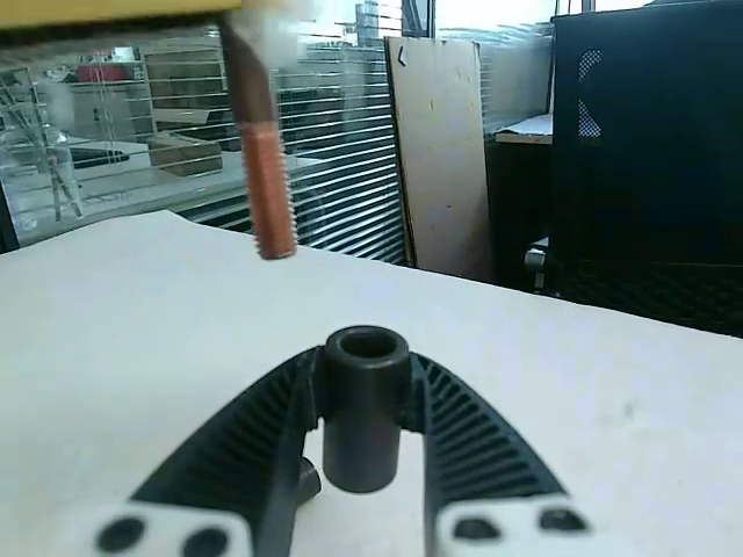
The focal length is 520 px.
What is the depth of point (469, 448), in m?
0.09
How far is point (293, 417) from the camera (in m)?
0.10
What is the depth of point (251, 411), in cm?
10.1
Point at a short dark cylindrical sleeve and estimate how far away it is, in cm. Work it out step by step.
Position in the image: (363, 417)
Edges: (366, 326), (366, 492)
Apparent size = 492 - 326 = 166 px
True size ≈ 4.1 cm
Depth = focal length × true size / apparent size = 520 × 4.1 / 166 = 12.8 cm
